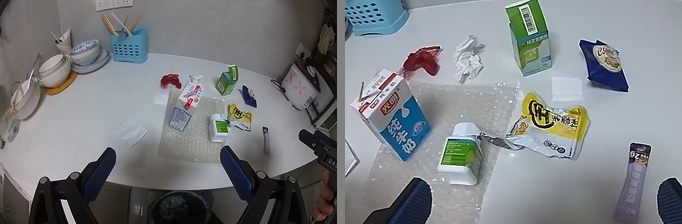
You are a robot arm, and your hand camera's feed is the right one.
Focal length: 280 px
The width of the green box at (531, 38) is 2 in.
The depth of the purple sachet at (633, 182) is 12 in.
